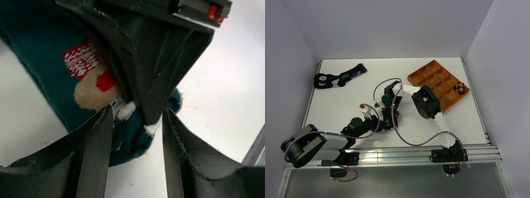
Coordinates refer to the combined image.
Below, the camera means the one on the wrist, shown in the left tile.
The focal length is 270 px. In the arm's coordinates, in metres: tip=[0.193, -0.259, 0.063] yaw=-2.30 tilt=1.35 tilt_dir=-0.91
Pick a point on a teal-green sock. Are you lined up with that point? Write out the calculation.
Teal-green sock: at (11, 26)
Going straight down, the gripper lands at: (90, 130)
Gap right in the picture ≈ -0.065 m
Gap up in the picture ≈ 0.056 m
Picture right, in the arm's axes = (cos(yaw), sin(yaw)) = (cos(-2.30), sin(-2.30)) = (-0.666, -0.746)
Picture up, in the arm's axes = (-sin(yaw), cos(yaw)) = (0.746, -0.666)
Move = gap right * picture right + gap up * picture up = -0.065 * (-0.666, -0.746) + 0.056 * (0.746, -0.666) = (0.085, 0.011) m
Goal = tip + move = (0.193, -0.259) + (0.085, 0.011) = (0.278, -0.248) m
Distance to move = sqrt(0.085^2 + 0.011^2) = 0.086 m
Lined up (within 0.02 m)? 0.086 >= 0.02, so no
